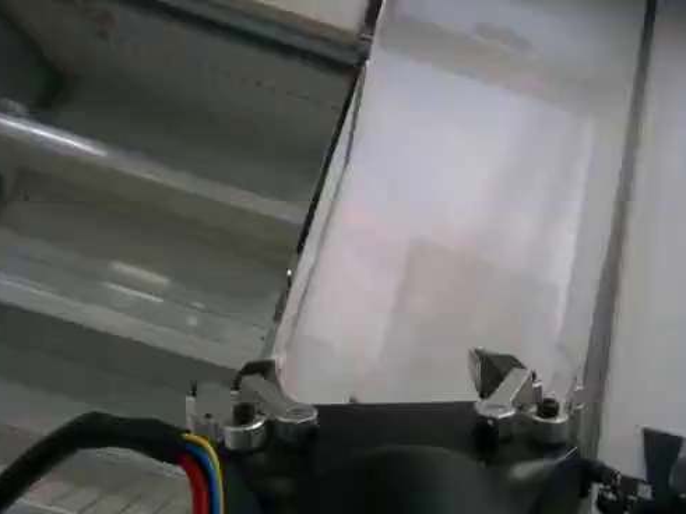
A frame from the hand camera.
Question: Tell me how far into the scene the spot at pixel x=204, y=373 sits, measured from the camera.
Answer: 130 cm

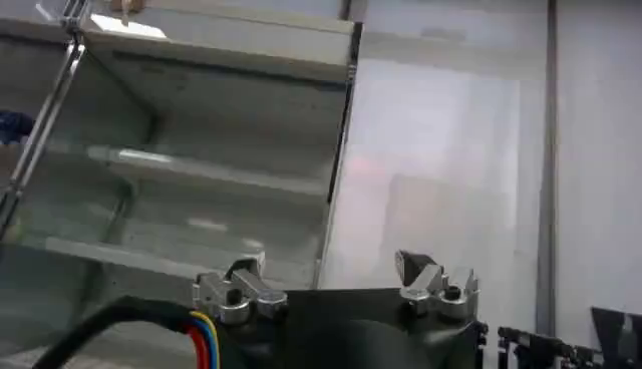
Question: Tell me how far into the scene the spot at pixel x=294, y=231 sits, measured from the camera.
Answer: 148 cm

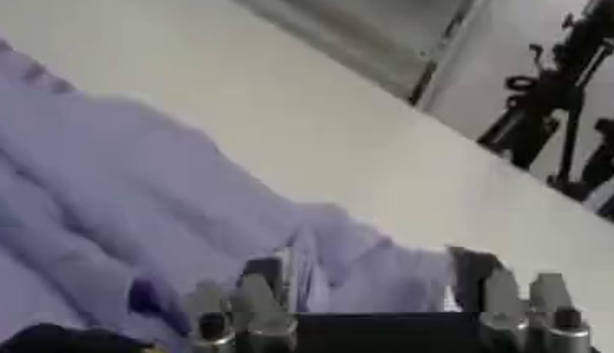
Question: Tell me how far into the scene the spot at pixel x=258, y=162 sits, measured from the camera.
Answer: 36 cm

